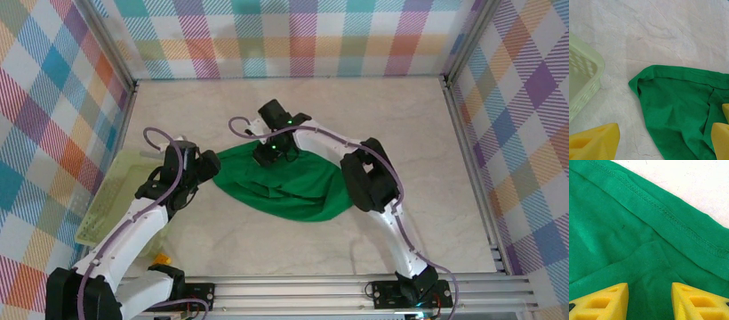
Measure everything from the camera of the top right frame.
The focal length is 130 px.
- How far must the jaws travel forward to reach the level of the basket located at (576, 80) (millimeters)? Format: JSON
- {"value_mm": 106}
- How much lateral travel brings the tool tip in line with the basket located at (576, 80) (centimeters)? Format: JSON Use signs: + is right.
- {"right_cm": -13.1}
